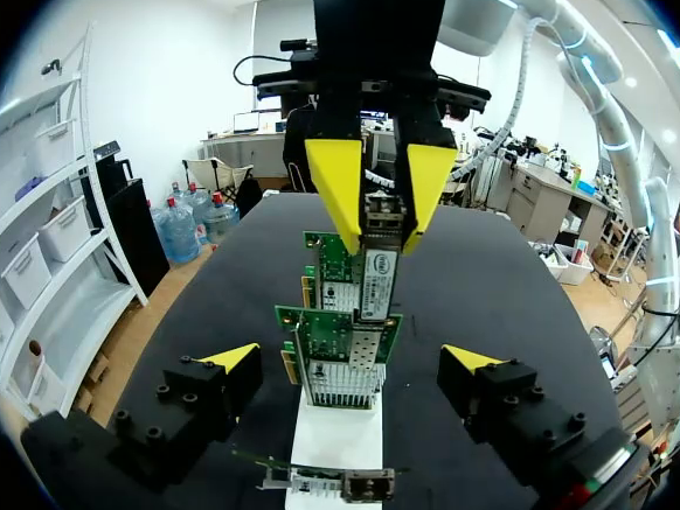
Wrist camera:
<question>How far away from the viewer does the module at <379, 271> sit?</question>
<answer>About 99 mm.</answer>
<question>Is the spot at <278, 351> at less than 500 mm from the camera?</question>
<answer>Yes.</answer>
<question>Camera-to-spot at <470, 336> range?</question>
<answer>About 276 mm.</answer>
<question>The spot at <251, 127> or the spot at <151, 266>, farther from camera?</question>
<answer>The spot at <251, 127>.</answer>
